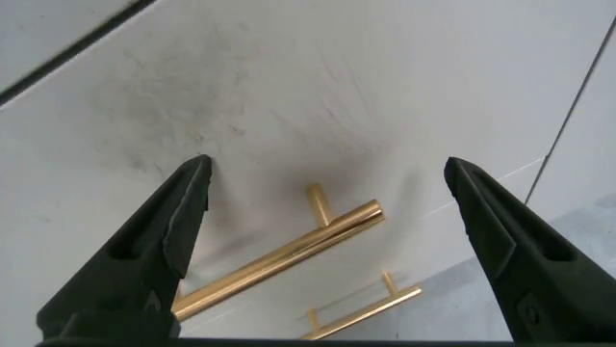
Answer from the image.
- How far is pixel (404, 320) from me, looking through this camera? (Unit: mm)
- I'd say 521 millimeters.
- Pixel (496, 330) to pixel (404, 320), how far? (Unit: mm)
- Straight line: 133 millimeters.
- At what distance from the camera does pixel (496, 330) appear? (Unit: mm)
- Looks like 469 millimeters.
